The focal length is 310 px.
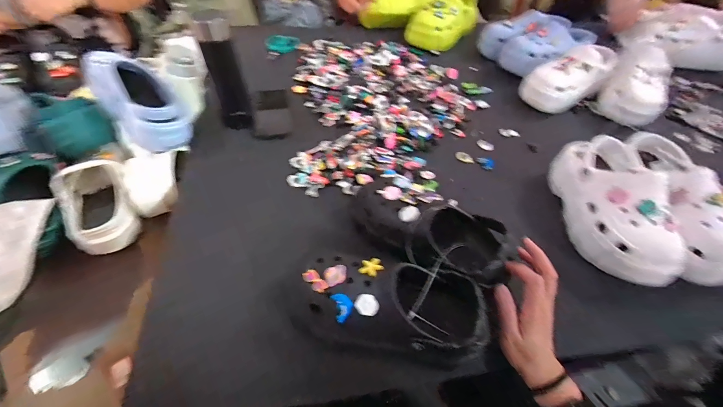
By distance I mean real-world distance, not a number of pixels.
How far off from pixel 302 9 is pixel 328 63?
1870 mm

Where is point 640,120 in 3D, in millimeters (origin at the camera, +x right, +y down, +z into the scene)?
(634, -188, 698)

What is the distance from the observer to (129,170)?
566mm

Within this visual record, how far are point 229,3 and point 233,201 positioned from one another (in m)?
1.861

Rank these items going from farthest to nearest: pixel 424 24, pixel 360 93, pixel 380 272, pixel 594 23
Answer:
pixel 594 23, pixel 424 24, pixel 360 93, pixel 380 272

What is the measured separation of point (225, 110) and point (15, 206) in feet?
1.140

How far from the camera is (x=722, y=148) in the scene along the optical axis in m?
0.714

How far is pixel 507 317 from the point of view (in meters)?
0.370

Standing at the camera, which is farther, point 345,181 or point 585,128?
point 585,128

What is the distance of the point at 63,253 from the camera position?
0.523m

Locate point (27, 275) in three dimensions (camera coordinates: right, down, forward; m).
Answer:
(-0.511, 0.110, 0.470)

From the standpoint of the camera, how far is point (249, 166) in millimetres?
645

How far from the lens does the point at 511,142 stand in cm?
67.3

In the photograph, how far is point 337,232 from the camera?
530 mm

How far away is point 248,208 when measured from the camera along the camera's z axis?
0.611 metres

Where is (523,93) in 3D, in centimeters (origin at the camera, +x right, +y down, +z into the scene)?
(38.8, -26.3, 73.5)

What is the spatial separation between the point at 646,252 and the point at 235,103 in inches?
28.65

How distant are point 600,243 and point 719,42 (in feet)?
2.974

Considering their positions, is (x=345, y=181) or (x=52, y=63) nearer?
(x=345, y=181)

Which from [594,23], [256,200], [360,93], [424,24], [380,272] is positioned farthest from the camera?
[594,23]

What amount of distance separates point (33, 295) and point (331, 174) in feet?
1.685

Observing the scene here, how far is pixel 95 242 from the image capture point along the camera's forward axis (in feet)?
1.746

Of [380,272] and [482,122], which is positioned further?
[482,122]
